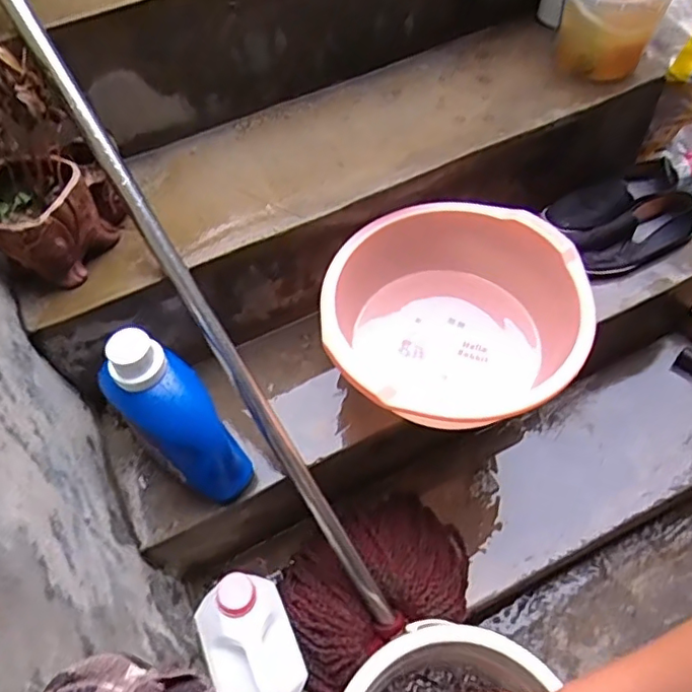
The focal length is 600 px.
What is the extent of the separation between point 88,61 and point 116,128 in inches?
3.94

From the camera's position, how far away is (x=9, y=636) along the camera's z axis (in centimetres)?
39.3

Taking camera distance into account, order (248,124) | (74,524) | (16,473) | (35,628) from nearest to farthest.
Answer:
(35,628) < (16,473) < (74,524) < (248,124)

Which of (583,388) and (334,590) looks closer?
(334,590)

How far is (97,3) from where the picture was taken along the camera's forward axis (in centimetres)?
75.4

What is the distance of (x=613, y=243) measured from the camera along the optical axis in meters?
1.01

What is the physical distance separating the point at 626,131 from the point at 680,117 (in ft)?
0.46

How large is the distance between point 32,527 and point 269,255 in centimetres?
46.2

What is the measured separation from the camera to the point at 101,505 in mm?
731

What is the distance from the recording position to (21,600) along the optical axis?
1.421 feet

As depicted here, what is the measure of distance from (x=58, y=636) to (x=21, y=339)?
37.6cm

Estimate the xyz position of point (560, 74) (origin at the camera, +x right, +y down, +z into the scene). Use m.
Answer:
(0.344, -0.435, 0.966)

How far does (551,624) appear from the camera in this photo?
41.10 inches

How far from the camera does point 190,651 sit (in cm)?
80.7

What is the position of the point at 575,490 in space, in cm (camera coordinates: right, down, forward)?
(39.0, 24.5, 102.2)

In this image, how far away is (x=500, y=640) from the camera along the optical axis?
77.3 cm

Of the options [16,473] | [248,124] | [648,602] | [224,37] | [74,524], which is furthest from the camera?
[648,602]

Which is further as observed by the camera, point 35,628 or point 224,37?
point 224,37

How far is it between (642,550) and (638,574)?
4.7cm

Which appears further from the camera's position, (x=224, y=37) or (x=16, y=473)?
(x=224, y=37)

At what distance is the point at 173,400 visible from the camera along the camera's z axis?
2.234ft

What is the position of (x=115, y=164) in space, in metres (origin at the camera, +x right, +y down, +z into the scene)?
(-0.280, -0.219, 0.730)

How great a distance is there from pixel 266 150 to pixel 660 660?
785 millimetres
